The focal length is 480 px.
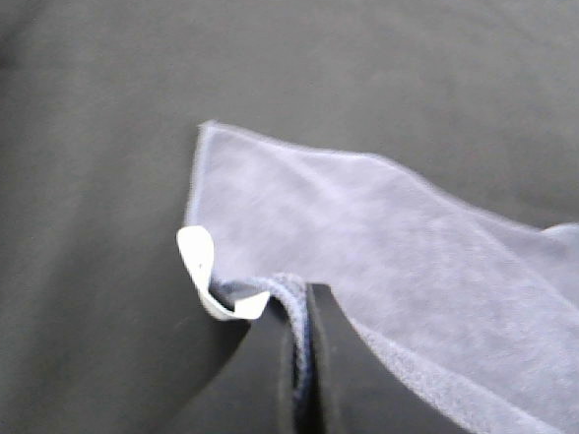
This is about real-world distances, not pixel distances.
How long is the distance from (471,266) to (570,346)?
8.4 centimetres

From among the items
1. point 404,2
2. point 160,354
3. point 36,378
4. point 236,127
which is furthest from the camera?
point 404,2

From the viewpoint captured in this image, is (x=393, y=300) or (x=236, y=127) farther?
(x=236, y=127)

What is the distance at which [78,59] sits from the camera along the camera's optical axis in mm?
364

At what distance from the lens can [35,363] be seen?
24.7 cm

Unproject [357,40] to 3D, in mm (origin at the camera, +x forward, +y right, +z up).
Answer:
(496, 71, 183)

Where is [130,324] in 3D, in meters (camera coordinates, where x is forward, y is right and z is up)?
(0.271, -0.086, -0.058)

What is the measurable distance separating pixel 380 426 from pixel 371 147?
1.193ft

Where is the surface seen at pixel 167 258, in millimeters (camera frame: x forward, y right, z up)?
(299, -74, -25)

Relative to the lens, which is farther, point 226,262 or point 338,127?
point 338,127

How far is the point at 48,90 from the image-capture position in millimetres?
340

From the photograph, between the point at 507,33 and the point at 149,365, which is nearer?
the point at 149,365

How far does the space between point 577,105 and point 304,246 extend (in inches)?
16.85

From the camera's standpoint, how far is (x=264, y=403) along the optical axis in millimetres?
71

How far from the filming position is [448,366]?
311 mm

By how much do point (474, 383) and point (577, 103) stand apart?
0.413m

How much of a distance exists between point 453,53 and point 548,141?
14.1 cm

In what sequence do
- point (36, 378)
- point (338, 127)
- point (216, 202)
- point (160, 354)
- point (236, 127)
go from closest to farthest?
point (36, 378) < point (160, 354) < point (216, 202) < point (236, 127) < point (338, 127)

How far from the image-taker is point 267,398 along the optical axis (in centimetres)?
7.2

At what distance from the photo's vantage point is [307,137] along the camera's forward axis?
1.294 feet

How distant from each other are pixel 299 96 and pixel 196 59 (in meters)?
0.093

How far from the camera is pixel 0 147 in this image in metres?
0.305

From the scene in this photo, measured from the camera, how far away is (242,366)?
0.082 meters
